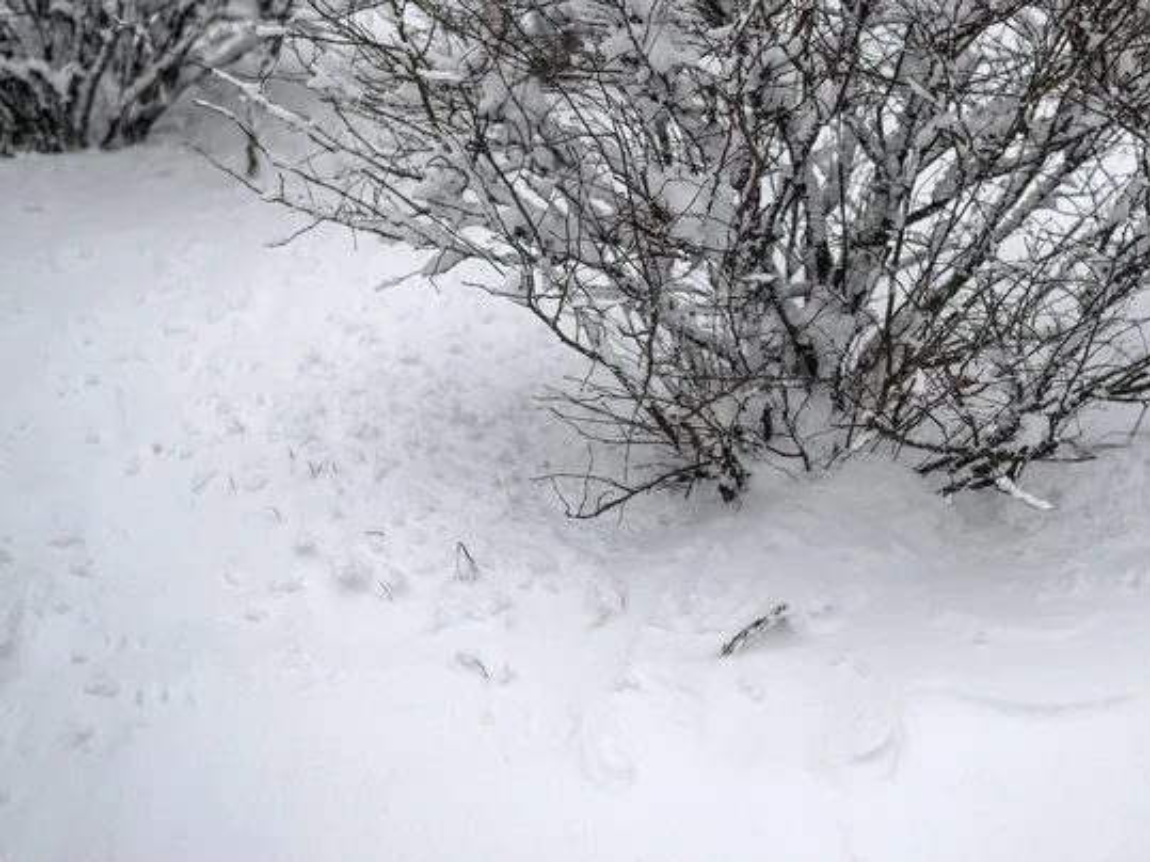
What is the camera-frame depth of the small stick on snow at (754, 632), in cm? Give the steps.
Edge pixels: (720, 652), (789, 607)
True size parallel to the image plane ≈ 31.9 cm
Size in the image = √((789 - 720)² + (652 - 607)²) = 82 px
Focal length ≈ 1050 px
Distance = focal length × true size / size in the image = 1050 × 31.9 / 82 = 408.5 cm
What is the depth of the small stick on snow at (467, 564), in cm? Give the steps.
Edge pixels: (462, 541), (467, 582)
True size parallel to the image plane ≈ 17.2 cm
Size in the image = √((467 - 462)² + (582 - 541)²) = 41 px
Distance = focal length × true size / size in the image = 1050 × 17.2 / 41 = 440.5 cm
